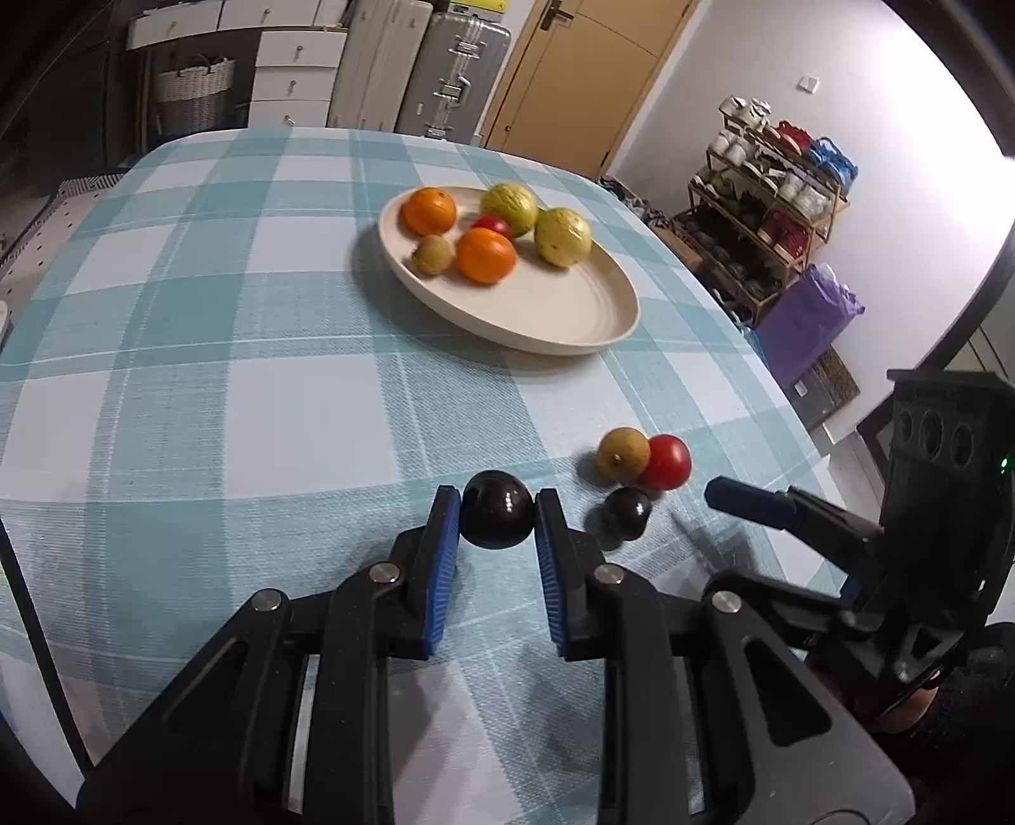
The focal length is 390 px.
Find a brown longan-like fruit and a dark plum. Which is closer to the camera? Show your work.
Brown longan-like fruit: at (623, 454), depth ≈ 18.8 cm
Dark plum: at (497, 518), depth ≈ 11.4 cm
Depths: 11.4 < 18.8
Closer to the camera: dark plum
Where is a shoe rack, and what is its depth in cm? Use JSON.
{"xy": [762, 210], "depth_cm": 132.6}
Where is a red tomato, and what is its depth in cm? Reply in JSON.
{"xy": [665, 462], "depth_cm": 19.4}
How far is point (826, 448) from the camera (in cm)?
130.8
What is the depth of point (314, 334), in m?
0.19
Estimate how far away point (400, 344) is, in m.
0.21
